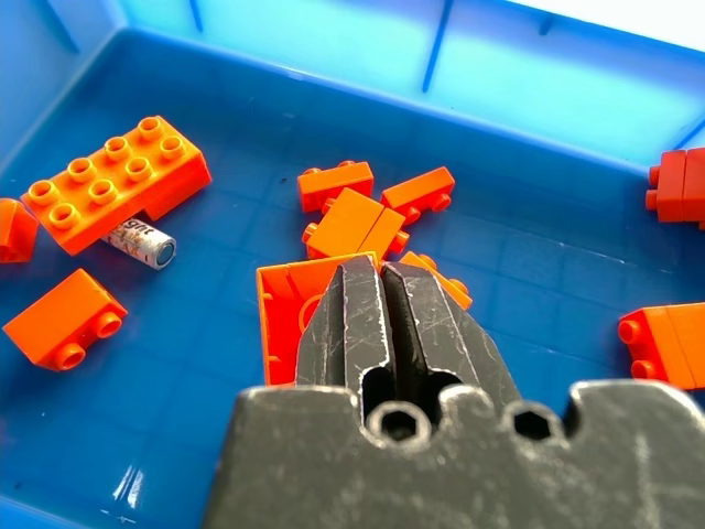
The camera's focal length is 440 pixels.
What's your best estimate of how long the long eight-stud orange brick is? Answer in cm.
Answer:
~6.0cm.
